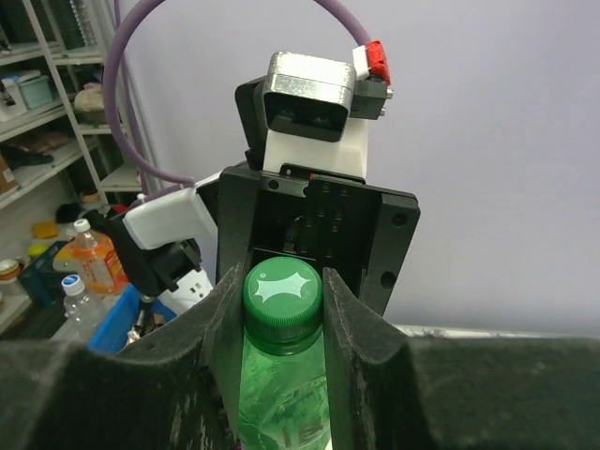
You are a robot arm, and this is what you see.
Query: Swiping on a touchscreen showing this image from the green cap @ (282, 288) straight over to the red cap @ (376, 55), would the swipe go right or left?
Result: Right.
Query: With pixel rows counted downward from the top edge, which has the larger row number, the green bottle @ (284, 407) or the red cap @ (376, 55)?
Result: The green bottle.
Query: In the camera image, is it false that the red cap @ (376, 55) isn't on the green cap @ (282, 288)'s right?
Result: Yes.
